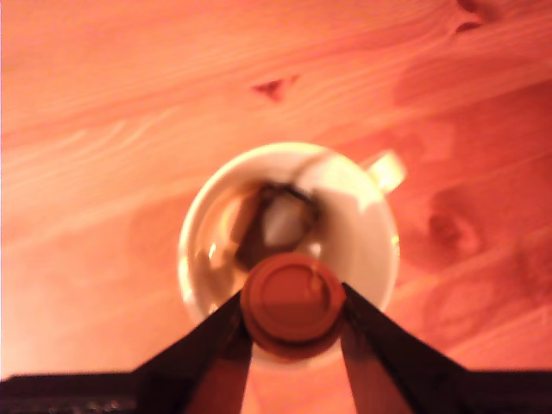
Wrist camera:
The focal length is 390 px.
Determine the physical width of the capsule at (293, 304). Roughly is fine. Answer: About 3 cm
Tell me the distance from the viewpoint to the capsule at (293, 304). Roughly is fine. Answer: About 11 cm
